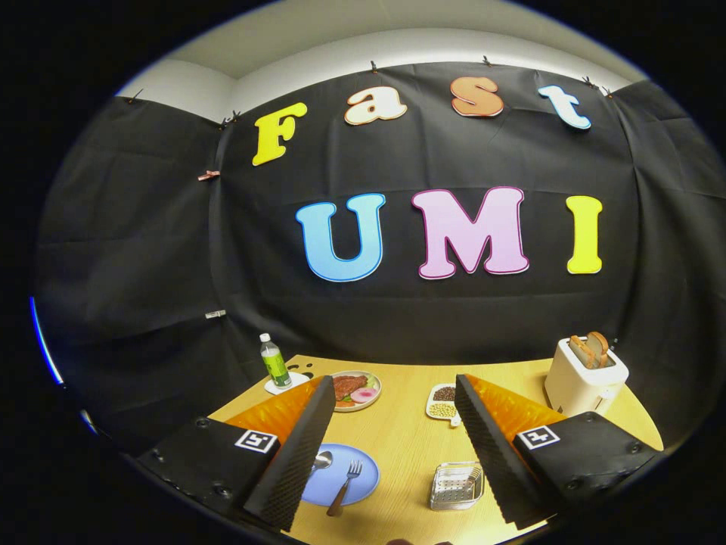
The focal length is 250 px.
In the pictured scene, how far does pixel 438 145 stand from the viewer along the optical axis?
70.5 centimetres

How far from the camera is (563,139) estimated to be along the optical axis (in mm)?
543

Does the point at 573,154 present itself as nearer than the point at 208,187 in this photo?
Yes

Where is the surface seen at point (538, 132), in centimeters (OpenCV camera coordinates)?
(59.4, -59.4, 57.8)

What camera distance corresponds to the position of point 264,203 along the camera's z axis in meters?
0.94

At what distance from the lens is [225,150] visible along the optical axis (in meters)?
1.02

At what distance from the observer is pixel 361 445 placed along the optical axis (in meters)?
0.40

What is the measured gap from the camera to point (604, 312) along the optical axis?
544 millimetres

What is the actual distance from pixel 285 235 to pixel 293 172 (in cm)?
28.9

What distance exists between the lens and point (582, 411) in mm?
242

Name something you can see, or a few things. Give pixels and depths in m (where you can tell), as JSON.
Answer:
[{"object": "green bottle", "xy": [275, 362], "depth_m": 0.653}, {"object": "spoon", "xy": [321, 460], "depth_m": 0.343}, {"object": "wire cutlery holder", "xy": [456, 485]}, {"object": "blue plate", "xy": [357, 485]}, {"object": "white toaster", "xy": [584, 378], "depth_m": 0.261}, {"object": "table", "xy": [401, 439], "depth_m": 0.410}]

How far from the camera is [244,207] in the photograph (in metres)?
0.97

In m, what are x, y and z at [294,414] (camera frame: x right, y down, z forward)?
(-0.035, 0.075, 0.096)

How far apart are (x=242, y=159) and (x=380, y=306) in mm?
1012

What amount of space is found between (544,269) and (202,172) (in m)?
1.55

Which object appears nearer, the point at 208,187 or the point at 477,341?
the point at 477,341

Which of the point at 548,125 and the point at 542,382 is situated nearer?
the point at 542,382

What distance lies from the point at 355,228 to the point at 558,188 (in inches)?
27.92
